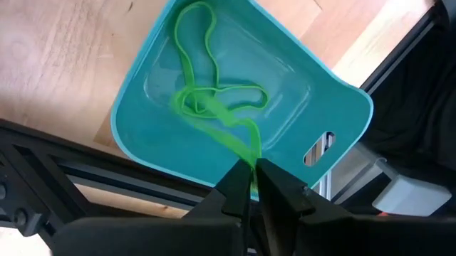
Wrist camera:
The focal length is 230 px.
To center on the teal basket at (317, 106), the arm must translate right.
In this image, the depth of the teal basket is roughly 7.7 in.
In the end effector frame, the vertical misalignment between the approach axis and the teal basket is 0.3 in up.
